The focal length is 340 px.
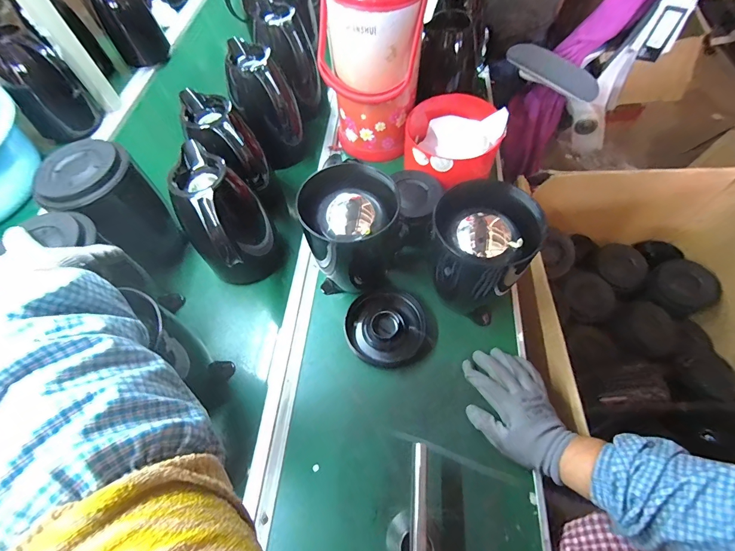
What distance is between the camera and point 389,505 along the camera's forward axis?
17.11 inches

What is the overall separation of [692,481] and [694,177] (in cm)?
70.9

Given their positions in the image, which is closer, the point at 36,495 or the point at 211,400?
the point at 36,495

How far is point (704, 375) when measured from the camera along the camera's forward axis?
0.733m

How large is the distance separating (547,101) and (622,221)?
406mm

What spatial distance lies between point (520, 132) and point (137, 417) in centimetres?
117.4

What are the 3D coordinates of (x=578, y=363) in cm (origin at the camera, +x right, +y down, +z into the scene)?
(47.7, 19.9, 77.4)

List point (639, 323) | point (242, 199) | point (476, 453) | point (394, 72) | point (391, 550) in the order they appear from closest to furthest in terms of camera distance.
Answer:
point (391, 550) < point (476, 453) < point (242, 199) < point (394, 72) < point (639, 323)

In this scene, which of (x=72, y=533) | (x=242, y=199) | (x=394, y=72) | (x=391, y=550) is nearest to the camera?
(x=72, y=533)

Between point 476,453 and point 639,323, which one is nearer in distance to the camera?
point 476,453

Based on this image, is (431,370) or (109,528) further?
(431,370)

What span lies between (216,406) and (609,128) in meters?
2.222

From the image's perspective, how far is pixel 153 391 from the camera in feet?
0.771

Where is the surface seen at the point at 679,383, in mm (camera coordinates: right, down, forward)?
(654, 228, 719)

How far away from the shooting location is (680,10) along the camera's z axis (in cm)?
76.4

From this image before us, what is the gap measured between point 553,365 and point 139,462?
0.559 meters

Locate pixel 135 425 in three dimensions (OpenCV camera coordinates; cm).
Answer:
(-14.1, 9.1, 20.9)

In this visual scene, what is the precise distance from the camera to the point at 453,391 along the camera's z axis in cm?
49.5

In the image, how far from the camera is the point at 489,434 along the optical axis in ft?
1.438

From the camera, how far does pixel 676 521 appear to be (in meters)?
0.304

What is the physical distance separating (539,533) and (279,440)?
34.2 centimetres

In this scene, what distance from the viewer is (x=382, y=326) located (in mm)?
531

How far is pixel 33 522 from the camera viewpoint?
165 mm
